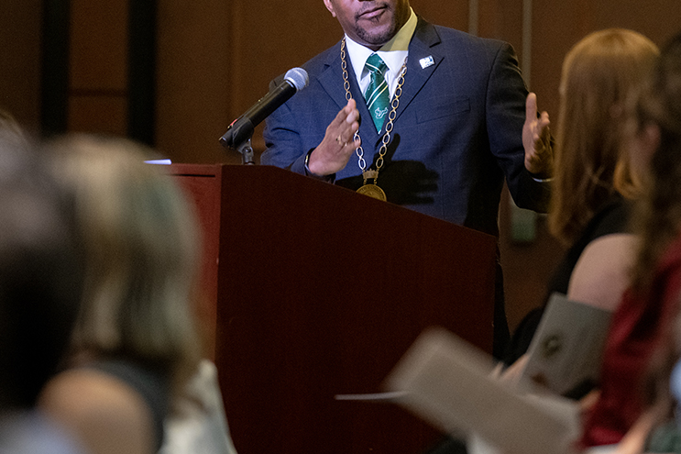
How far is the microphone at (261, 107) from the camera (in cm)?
668.3
